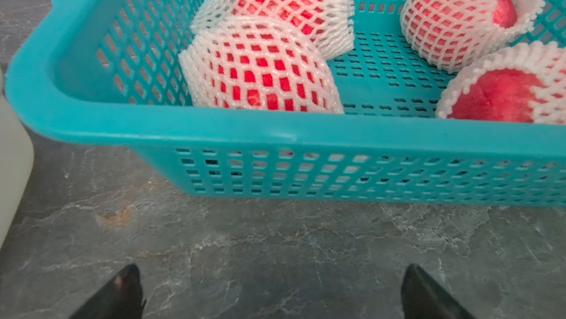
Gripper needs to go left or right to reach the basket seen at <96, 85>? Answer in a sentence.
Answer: To center on the basket seen at <96, 85>, the arm must translate left.
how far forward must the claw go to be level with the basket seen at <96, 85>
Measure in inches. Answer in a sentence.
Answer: Measured along the approach axis, the fingertips are short of the basket seen at <96, 85> by 2.0 inches.
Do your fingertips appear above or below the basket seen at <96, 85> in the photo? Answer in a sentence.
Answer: In the photo, the fingertips are below the basket seen at <96, 85>.
